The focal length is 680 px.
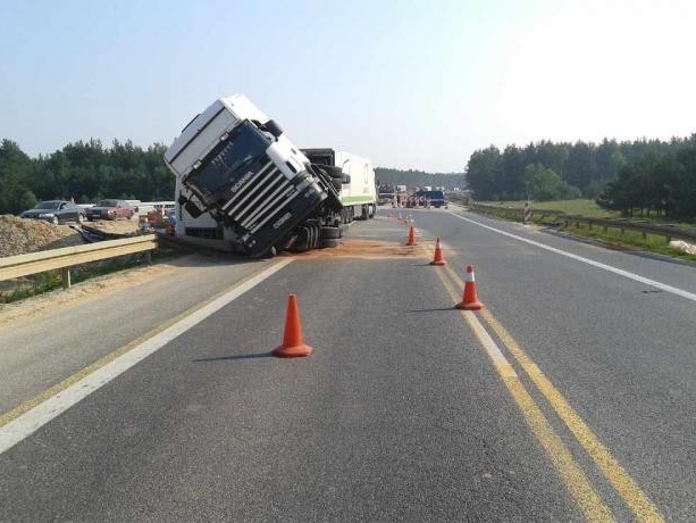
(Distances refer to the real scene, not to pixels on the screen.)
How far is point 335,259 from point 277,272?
10.2ft

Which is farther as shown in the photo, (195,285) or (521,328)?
(195,285)

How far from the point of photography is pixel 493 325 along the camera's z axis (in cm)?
882

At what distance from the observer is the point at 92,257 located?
14.2 m

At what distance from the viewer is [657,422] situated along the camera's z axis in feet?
16.5

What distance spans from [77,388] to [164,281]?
797 cm

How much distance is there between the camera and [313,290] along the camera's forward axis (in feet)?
40.2

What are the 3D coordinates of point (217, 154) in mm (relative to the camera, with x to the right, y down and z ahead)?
(-3150, -2589, 16487)

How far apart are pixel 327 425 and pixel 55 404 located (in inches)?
91.8

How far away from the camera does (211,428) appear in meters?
4.96

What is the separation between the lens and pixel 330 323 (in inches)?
353

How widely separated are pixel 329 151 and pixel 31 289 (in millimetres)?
16131

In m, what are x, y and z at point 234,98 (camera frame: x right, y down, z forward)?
(-2.81, -4.03, 16.89)

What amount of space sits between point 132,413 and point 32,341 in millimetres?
3494

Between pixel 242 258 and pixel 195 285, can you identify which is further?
pixel 242 258

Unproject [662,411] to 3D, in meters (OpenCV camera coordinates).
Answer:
(2.45, 1.16, 5.30)

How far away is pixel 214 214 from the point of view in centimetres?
1738

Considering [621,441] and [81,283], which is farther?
[81,283]

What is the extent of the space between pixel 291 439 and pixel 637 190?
3269 inches

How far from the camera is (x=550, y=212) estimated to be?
4586 cm

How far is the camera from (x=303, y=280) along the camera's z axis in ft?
45.3

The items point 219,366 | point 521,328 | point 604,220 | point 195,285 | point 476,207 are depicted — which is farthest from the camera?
point 476,207

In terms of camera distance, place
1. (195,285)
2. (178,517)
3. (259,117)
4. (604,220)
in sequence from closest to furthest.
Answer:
(178,517) → (195,285) → (259,117) → (604,220)
